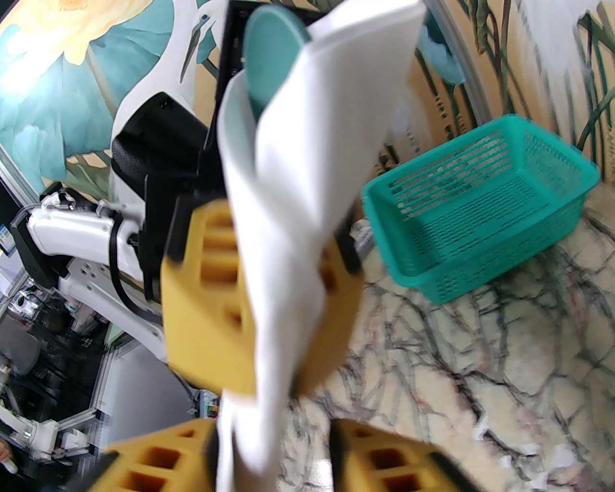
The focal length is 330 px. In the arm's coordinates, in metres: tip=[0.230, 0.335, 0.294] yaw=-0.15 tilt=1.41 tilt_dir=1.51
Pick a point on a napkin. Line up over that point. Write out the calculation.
Napkin: pixel (317, 180)
Where the gripper would land: (285, 409)
Error right in the image ≈ 0.040 m
Error up in the image ≈ 0.012 m
Image right, in the arm's axes = (cos(yaw), sin(yaw)) = (cos(-0.15), sin(-0.15)) = (0.989, -0.149)
Image up, in the arm's axes = (-sin(yaw), cos(yaw)) = (0.149, 0.989)
Move = error right × image right + error up × image up = 0.040 × (0.989, -0.149) + 0.012 × (0.149, 0.989) = (0.041, 0.006) m
New position = tip + move = (0.230, 0.335) + (0.041, 0.006) = (0.271, 0.341) m
Length of the move = √(0.041² + 0.006²) = 0.041 m
Already lined up (within 0.02 m)? 0.041 ≥ 0.02, so no
